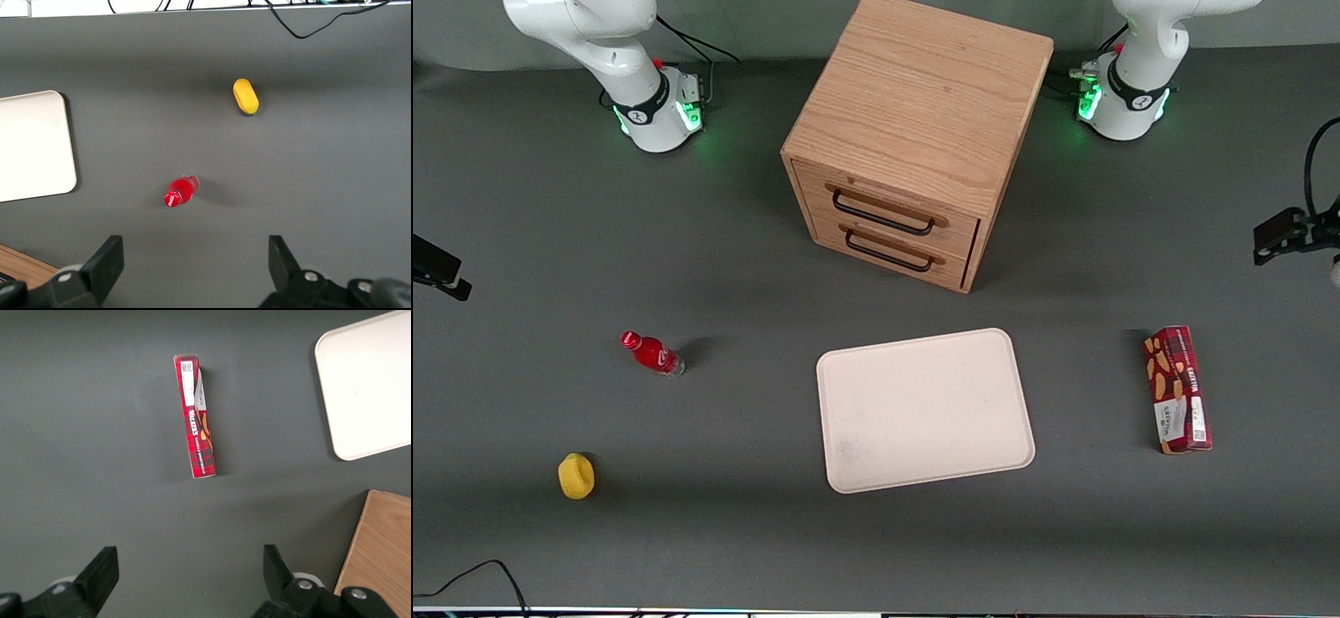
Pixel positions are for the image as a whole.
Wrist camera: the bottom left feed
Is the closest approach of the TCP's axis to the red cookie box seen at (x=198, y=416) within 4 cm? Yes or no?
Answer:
No.
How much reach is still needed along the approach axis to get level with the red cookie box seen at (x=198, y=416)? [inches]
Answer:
11.5 in.
